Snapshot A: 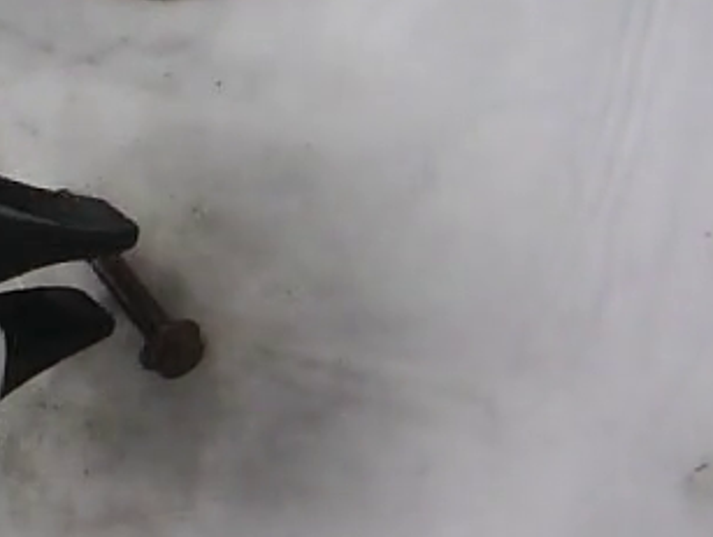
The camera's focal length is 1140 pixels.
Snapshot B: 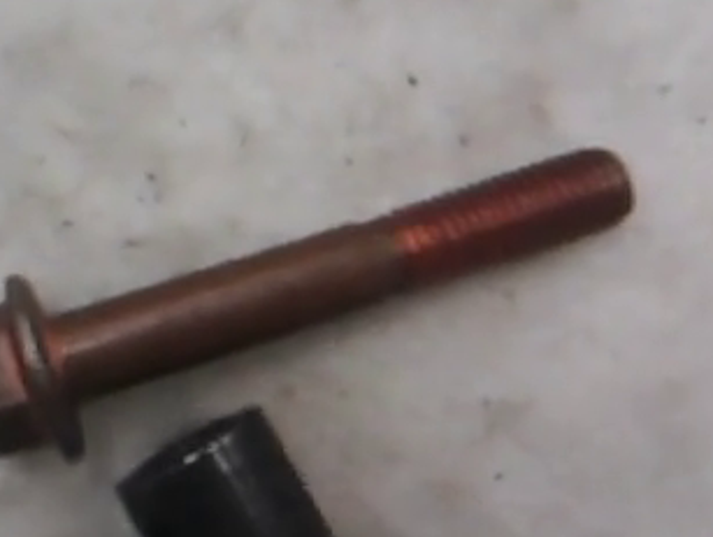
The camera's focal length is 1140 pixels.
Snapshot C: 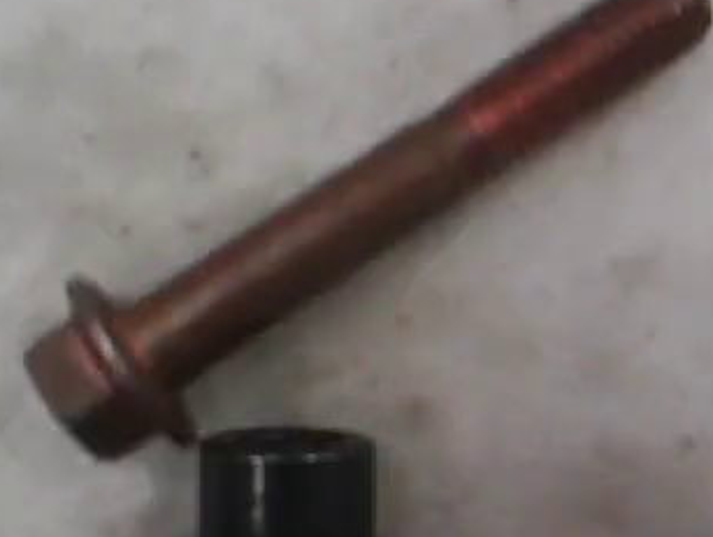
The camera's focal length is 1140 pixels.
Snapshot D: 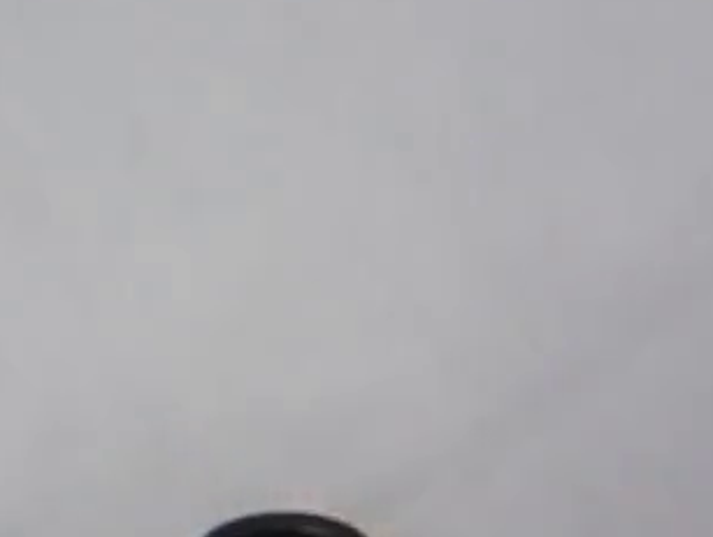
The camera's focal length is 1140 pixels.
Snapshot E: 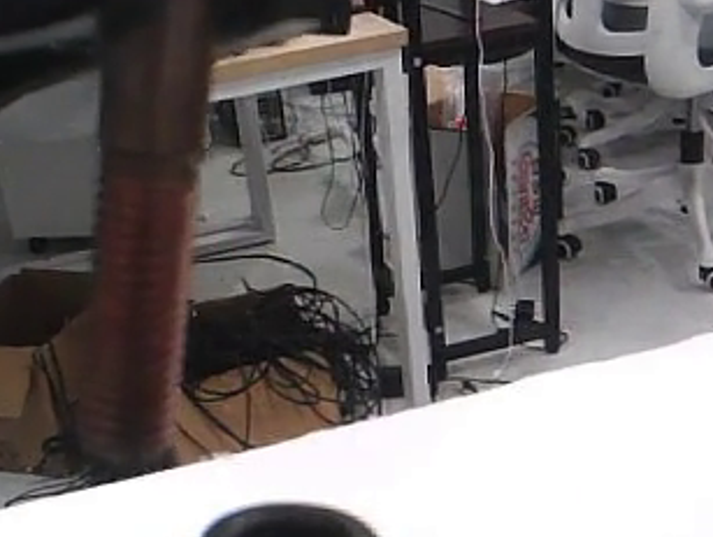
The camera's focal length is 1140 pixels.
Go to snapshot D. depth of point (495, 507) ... 37 cm
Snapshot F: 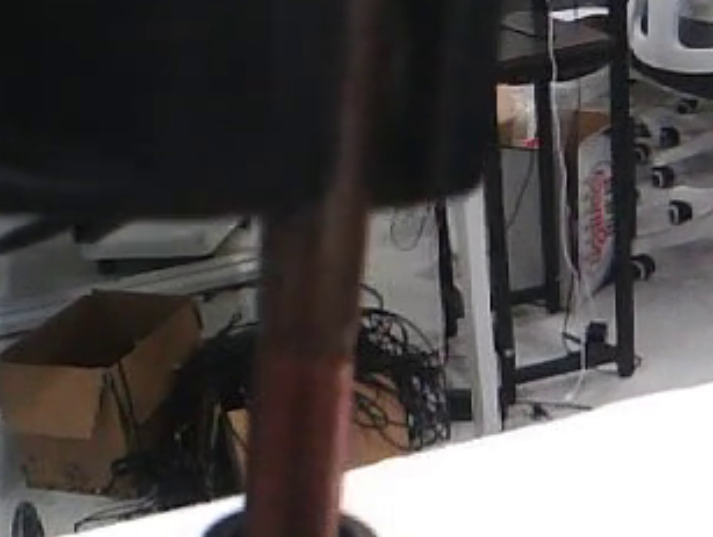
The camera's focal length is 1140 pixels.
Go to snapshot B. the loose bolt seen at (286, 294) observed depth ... 12 cm
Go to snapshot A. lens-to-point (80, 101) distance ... 37 cm
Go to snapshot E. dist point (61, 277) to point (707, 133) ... 141 cm
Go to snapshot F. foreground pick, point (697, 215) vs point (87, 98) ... Point (87, 98)
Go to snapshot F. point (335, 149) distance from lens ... 9 cm
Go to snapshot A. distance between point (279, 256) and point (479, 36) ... 9 cm
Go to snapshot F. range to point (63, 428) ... 194 cm
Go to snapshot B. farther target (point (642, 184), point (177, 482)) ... Point (642, 184)
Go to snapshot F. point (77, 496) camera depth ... 198 cm
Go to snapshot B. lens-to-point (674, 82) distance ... 13 cm
